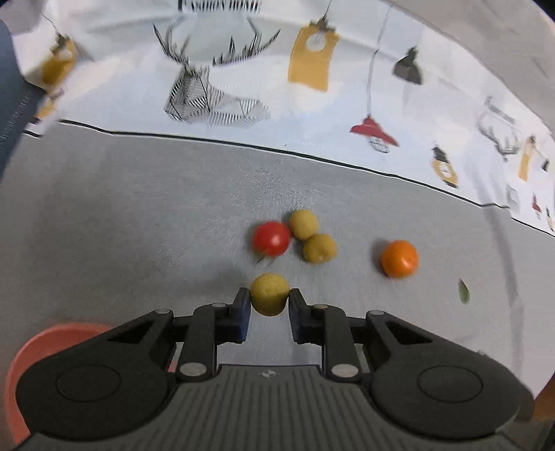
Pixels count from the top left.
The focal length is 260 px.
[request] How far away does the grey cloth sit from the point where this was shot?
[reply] 20.7 cm
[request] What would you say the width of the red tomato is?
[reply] 3.1 cm
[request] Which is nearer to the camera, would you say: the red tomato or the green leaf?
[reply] the red tomato
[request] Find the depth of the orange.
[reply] 22.1 cm
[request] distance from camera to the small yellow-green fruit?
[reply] 13.4 cm
